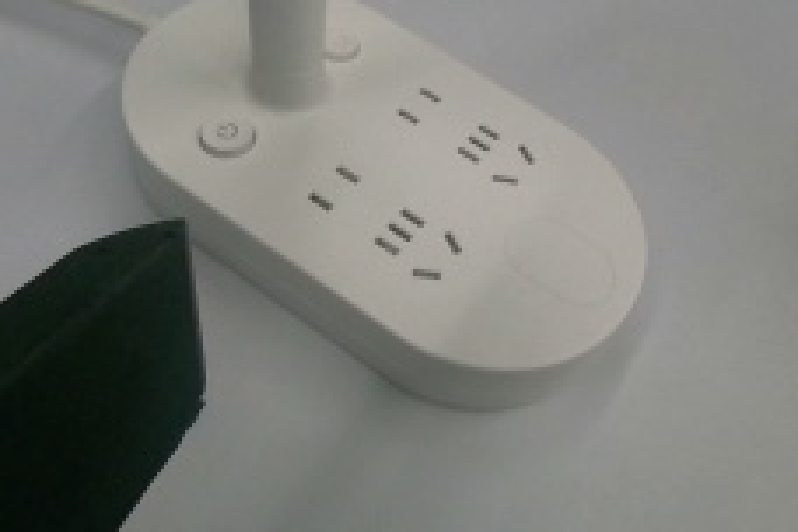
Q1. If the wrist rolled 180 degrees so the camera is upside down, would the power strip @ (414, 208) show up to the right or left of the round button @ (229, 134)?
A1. left

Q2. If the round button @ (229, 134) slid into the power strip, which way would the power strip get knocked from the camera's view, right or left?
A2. right

